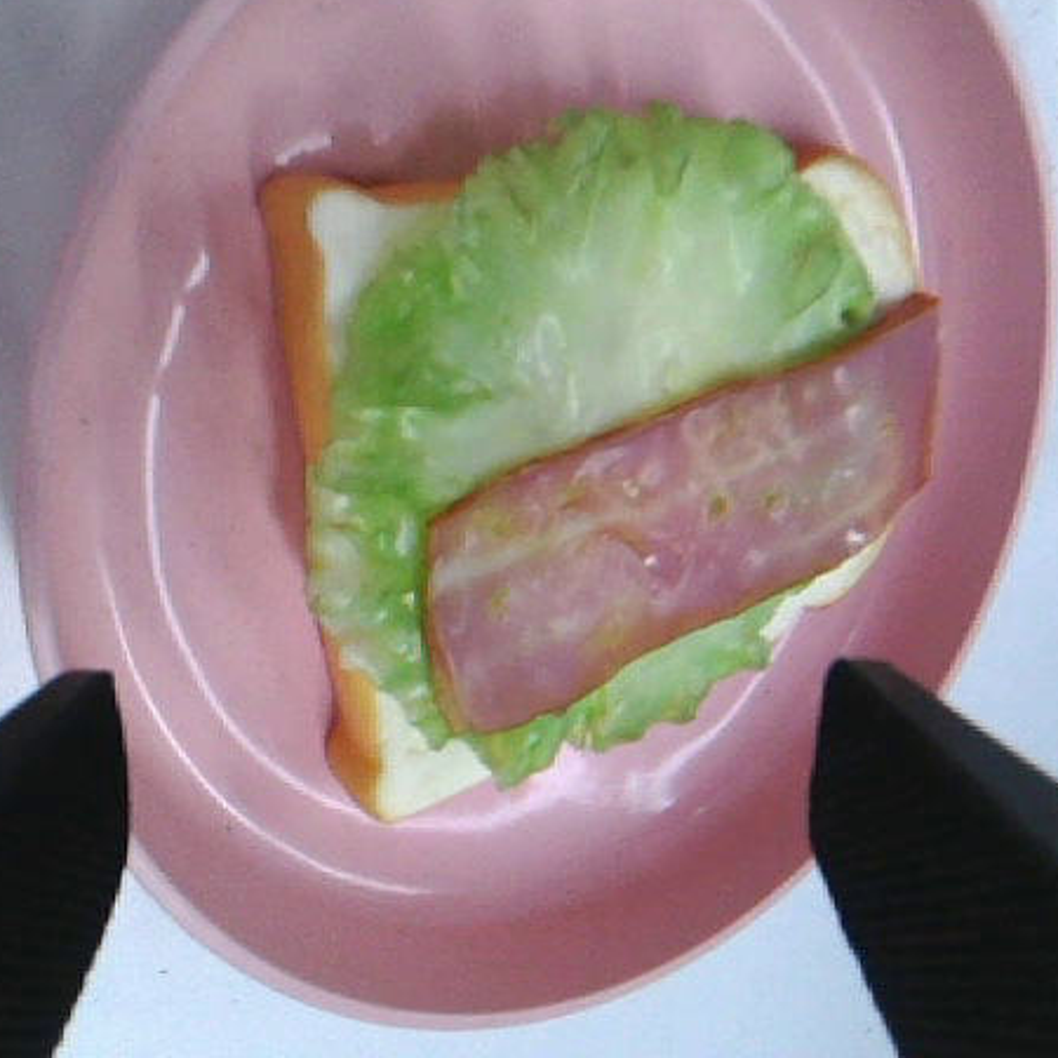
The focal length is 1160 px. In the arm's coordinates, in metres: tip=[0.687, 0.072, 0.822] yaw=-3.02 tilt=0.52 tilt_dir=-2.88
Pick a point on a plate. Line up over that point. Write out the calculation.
Plate: at (165, 520)
Going straight down, the gripper lands at: (202, 501)
Gap right in the image ≈ -0.005 m
Gap up in the image ≈ -0.002 m
Image right, in the arm's axes = (cos(yaw), sin(yaw)) = (cos(-3.02), sin(-3.02)) = (-0.993, -0.121)
Image up, in the arm's axes = (-sin(yaw), cos(yaw)) = (0.121, -0.993)
Move = gap right × image right + gap up × image up = -0.005 × (-0.993, -0.121) + (-0.002) × (0.121, -0.993) = (0.005, 0.003) m
Goal = tip + move = (0.687, 0.072) + (0.005, 0.003) = (0.692, 0.075) m
Distance to move = √(0.005² + 0.003²) = 0.006 m
Lined up already (within 0.02 m)? 0.006 < 0.02, so yes
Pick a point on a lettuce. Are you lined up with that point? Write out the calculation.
Lettuce: at (588, 283)
Going straight down, the gripper lands at: (202, 501)
Gap right in the image ≈ 0.057 m
Gap up in the image ≈ 0.036 m
Image right, in the arm's axes = (cos(yaw), sin(yaw)) = (cos(-3.02), sin(-3.02)) = (-0.993, -0.121)
Image up, in the arm's axes = (-sin(yaw), cos(yaw)) = (0.121, -0.993)
Move = gap right × image right + gap up × image up = 0.057 × (-0.993, -0.121) + 0.036 × (0.121, -0.993) = (-0.052, -0.043) m
Goal = tip + move = (0.687, 0.072) + (-0.052, -0.043) = (0.635, 0.029) m
Distance to move = √((-0.052)² + (-0.043)²) = 0.067 m
Lined up (within 0.02 m)? 0.067 ≥ 0.02, so no
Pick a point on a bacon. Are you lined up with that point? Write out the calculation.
Bacon: at (671, 520)
Going straight down, the gripper lands at: (202, 501)
Gap right in the image ≈ 0.075 m
Gap up in the image ≈ -0.006 m
Image right, in the arm's axes = (cos(yaw), sin(yaw)) = (cos(-3.02), sin(-3.02)) = (-0.993, -0.121)
Image up, in the arm's axes = (-sin(yaw), cos(yaw)) = (0.121, -0.993)
Move = gap right × image right + gap up × image up = 0.075 × (-0.993, -0.121) + (-0.006) × (0.121, -0.993) = (-0.075, -0.003) m
Goal = tip + move = (0.687, 0.072) + (-0.075, -0.003) = (0.612, 0.069) m
Distance to move = √((-0.075)² + (-0.003)²) = 0.075 m
Lined up (within 0.02 m)? 0.075 ≥ 0.02, so no
